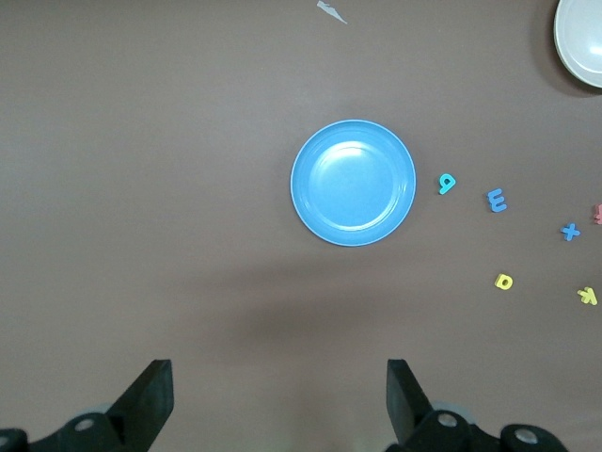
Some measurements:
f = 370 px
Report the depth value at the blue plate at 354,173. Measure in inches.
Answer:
23.0 in
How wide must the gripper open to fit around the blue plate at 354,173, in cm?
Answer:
19.5 cm
